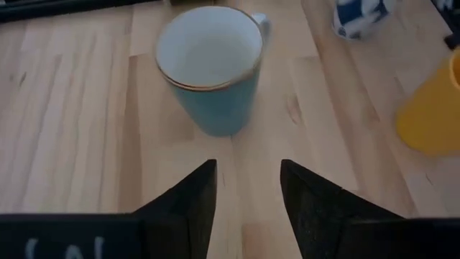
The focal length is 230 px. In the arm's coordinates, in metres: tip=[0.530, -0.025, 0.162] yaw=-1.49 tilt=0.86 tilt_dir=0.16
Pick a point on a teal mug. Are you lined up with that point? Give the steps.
Teal mug: pixel (212, 68)
Where the gripper would land, going straight down: (255, 221)
Error right in the image ≈ -0.028 m
Error up in the image ≈ 0.098 m
Image right, in the arm's axes = (cos(yaw), sin(yaw)) = (cos(-1.49), sin(-1.49)) = (0.081, -0.997)
Image up, in the arm's axes = (-sin(yaw), cos(yaw)) = (0.997, 0.081)
Move = error right · image right + error up · image up = -0.028 · (0.081, -0.997) + 0.098 · (0.997, 0.081) = (0.095, 0.036) m
New position = tip + move = (0.530, -0.025) + (0.095, 0.036) = (0.625, 0.011) m
Length of the move = √(0.095² + 0.036²) = 0.102 m
Lined up (within 0.02 m)? 0.102 ≥ 0.02, so no
